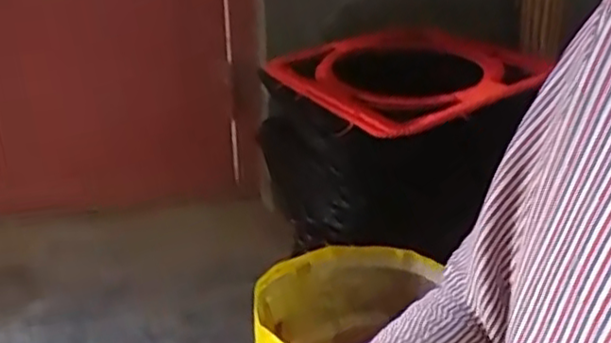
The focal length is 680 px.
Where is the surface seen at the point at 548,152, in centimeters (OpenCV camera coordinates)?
(12.6, -1.0, 35.5)

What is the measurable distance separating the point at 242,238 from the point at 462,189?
0.552 metres

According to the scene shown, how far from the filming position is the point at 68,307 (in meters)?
1.120

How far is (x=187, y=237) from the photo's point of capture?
1265 millimetres

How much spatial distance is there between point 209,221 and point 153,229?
130 millimetres

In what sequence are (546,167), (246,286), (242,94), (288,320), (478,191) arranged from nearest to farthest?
(546,167)
(288,320)
(478,191)
(246,286)
(242,94)

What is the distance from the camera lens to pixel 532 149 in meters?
0.358

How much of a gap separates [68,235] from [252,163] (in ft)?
1.239

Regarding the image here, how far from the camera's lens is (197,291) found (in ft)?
3.644

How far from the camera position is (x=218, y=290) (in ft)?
3.625

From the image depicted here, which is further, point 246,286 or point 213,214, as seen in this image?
point 213,214

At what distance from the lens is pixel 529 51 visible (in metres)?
1.130

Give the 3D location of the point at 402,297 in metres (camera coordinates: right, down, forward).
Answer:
(0.127, 0.164, 0.890)

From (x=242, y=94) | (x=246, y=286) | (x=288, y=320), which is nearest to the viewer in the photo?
(x=288, y=320)

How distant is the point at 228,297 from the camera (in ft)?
3.569

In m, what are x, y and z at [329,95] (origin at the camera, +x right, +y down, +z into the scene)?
(0.033, -0.106, 0.960)

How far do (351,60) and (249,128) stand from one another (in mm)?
332

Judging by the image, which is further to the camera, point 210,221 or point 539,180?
point 210,221

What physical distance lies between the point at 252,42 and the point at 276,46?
0.457 feet

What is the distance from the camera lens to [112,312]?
3.592 feet

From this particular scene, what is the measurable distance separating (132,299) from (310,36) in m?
0.521

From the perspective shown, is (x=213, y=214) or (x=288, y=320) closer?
(x=288, y=320)

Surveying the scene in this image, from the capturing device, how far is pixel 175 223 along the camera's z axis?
48.59 inches
